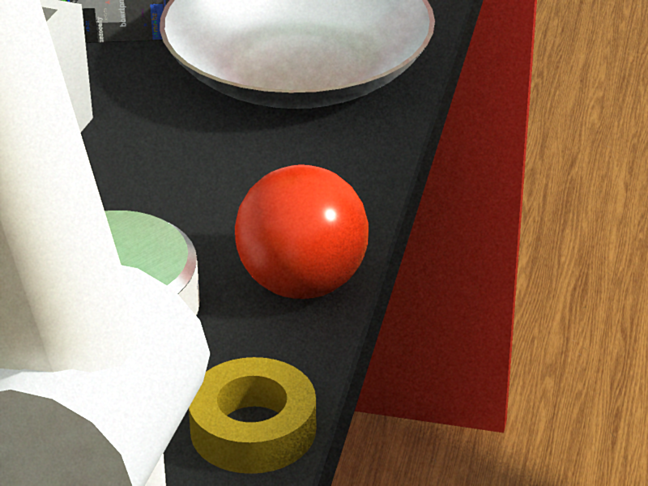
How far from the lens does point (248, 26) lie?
3.644 feet

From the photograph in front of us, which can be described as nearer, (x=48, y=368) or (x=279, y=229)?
(x=48, y=368)

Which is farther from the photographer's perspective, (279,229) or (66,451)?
(279,229)

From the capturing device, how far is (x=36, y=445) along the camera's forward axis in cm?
59.8

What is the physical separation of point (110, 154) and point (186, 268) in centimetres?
16.4

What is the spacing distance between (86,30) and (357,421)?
78.6cm

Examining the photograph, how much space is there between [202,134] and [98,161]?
6.3 cm

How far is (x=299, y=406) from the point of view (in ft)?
2.664

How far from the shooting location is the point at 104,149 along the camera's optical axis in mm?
1016

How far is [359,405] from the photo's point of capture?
1.810 metres

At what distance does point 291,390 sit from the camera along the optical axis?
821 mm

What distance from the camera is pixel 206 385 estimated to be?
824 millimetres

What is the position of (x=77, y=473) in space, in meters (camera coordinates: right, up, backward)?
(-0.083, -0.077, -0.600)

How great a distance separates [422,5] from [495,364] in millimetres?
719

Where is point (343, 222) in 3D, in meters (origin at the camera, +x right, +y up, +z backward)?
(0.010, 0.010, -0.869)

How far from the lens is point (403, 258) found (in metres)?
1.687

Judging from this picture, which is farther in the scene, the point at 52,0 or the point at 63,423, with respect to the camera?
the point at 52,0
